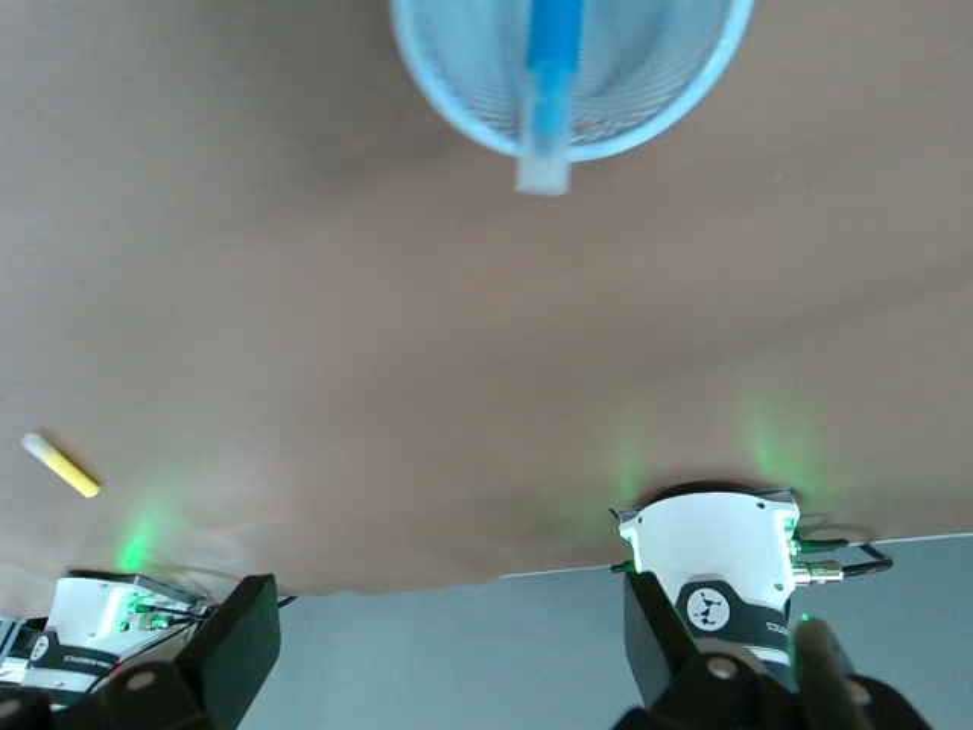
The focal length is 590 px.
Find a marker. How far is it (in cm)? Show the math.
Location: (551, 82)
Opposite edges: (527, 95), (569, 98)
Size in pixels = √((569 - 527)² + (98 - 95)²) = 42 px
Physical size ≈ 1.3 cm
Distance = focal length × physical size / size in pixels = 590 × 1.3 / 42 = 18.3 cm
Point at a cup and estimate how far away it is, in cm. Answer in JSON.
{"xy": [456, 95], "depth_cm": 17.7}
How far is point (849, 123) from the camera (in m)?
0.27
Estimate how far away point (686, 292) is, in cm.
36.8
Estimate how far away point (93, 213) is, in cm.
34.1
